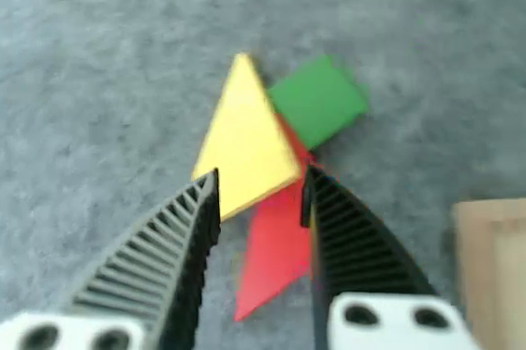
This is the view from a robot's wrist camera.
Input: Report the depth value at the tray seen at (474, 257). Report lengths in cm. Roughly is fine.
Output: About 18 cm from the camera.
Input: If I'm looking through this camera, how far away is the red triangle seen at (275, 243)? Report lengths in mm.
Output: Somewhere near 185 mm.
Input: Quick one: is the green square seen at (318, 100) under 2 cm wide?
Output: no
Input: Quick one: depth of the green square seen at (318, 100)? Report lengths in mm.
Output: 192 mm.
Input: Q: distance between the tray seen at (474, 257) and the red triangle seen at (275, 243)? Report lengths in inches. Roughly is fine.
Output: The distance is about 3 in.
